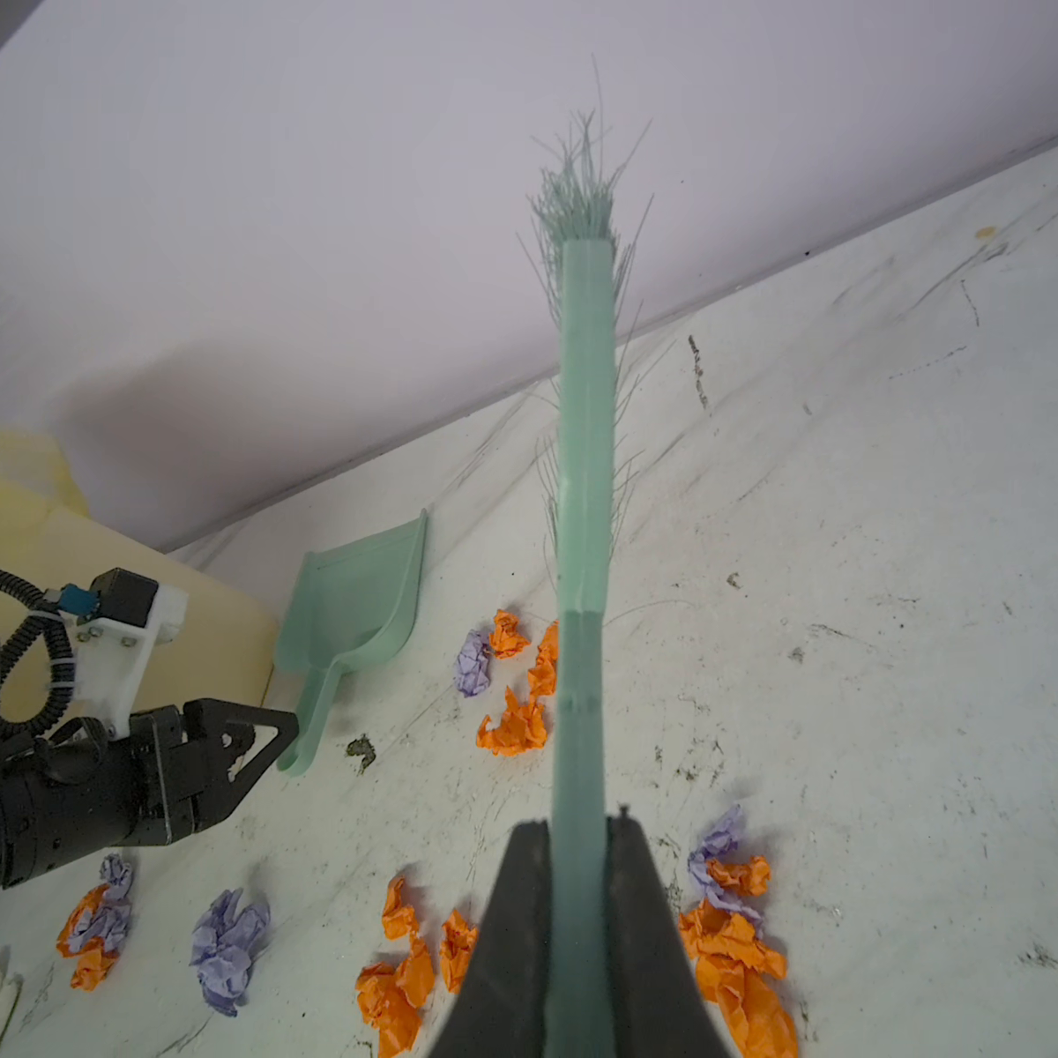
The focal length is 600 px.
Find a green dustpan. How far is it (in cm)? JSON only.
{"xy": [348, 619], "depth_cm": 52.3}
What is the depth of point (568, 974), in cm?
7.4
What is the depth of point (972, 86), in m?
0.39
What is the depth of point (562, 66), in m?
0.36
